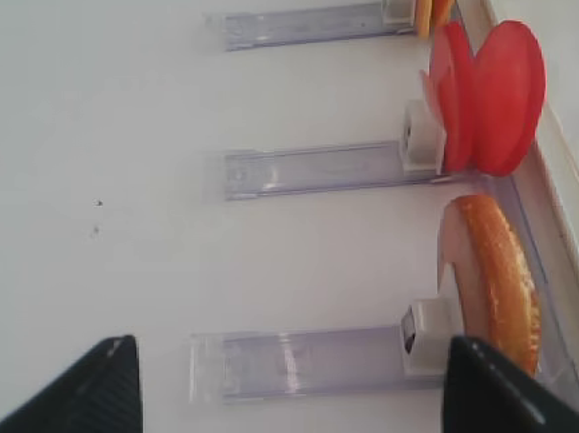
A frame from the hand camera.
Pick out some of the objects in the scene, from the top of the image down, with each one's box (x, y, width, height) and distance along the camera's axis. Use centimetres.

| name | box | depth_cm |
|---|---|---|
| clear plastic rail | [210, 3, 203, 48] | 48.7 |
| red toy tomato slice | [473, 21, 73, 155] | 33.7 |
| red toy tomato slice | [423, 23, 54, 149] | 34.0 |
| clear plastic rail | [225, 140, 235, 60] | 40.5 |
| brown toy sausage | [437, 195, 105, 181] | 23.8 |

